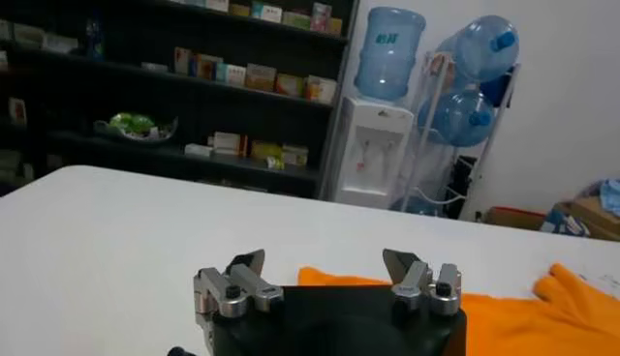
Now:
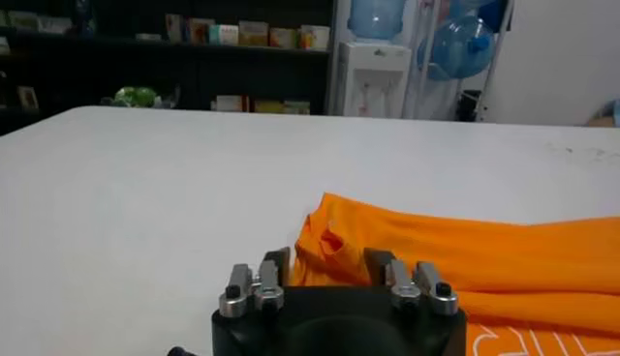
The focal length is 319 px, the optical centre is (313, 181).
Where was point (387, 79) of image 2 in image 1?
[387, 139]
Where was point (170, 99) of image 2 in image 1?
[168, 129]
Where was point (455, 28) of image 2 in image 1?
[458, 100]
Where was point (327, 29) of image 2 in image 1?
[334, 84]
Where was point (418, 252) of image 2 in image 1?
out of view
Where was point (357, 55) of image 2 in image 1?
[361, 113]
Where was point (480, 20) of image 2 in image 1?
[481, 95]
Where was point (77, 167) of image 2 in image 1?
[50, 274]
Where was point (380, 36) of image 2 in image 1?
[385, 97]
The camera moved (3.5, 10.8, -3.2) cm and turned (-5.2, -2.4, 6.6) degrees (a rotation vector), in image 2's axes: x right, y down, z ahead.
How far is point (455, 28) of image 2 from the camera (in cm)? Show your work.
Match in image 1: (458, 100)
Lens distortion: small
Without the rotation = (458, 100) rotated by (5.2, 2.4, -6.6) degrees = (467, 48)
Shift in y = 48 - 28 = 20 px
Pixels from centre = 48 - 181 = -133 px
Depth = (focal length × move down - pixels from centre × move ahead) / shift = (319 × 10.8 - (-133) × (-3.2)) / 20 = (3445.2 - 425.6) / 20 = 3019.6 / 20 = 151.0 cm
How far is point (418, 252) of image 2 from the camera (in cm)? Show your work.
Match in image 1: out of view, so can't triangulate
Depth ≈ 26.4 cm
